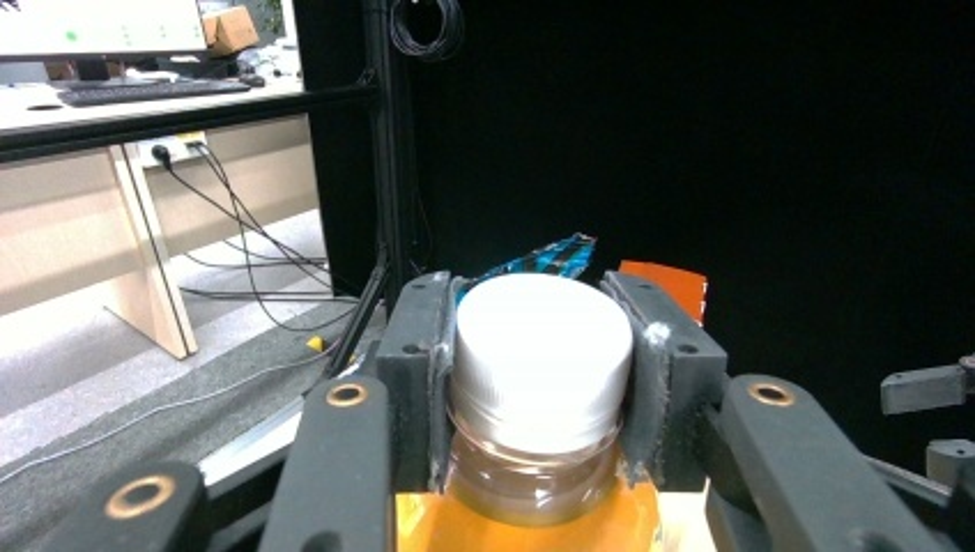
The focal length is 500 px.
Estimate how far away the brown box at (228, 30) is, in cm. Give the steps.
Actual span ≈ 15.2 cm
Edge pixels: (207, 36), (252, 25)
Span in the image = √((252 - 207)² + (36 - 25)²) = 46 px
Distance = focal length × actual span / span in the image = 500 × 15.2 / 46 = 165.2 cm
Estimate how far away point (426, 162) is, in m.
1.36
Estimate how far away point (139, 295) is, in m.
1.51
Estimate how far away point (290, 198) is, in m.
1.65
